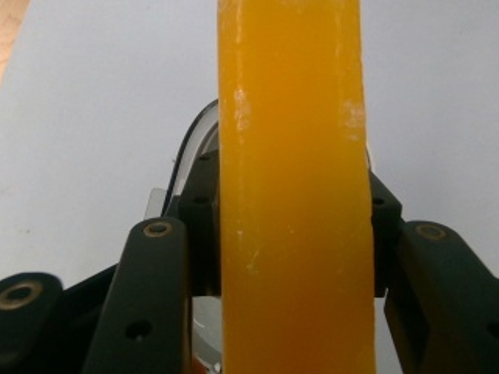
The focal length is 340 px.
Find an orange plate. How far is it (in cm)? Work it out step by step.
Position in the image: (295, 194)
Opposite edges: (221, 187), (369, 186)
Span in pixels = √((369 − 221)² + (187 − 186)²) = 148 px
Actual span ≈ 3.4 cm
Depth = focal length × actual span ÷ span in pixels = 340 × 3.4 ÷ 148 = 7.8 cm
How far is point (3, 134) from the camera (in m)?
0.222
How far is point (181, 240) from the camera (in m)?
0.073
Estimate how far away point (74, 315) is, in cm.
6.5
